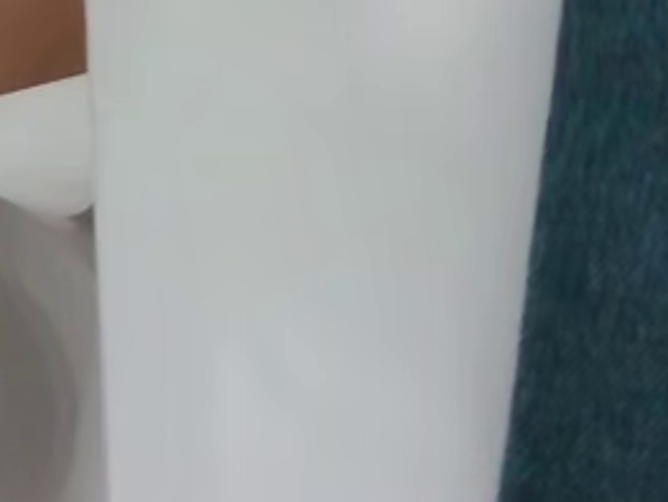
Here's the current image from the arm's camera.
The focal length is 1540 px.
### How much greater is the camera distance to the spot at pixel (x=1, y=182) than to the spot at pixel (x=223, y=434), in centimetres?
55.9 cm

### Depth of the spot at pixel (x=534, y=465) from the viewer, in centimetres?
24.1 cm

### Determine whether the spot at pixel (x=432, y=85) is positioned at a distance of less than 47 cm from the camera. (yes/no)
yes

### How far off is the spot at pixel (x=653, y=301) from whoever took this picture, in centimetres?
24.3 cm

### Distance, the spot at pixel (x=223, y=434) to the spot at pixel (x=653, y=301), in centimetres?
6.8 cm

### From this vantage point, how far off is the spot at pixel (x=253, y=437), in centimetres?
23.8 cm

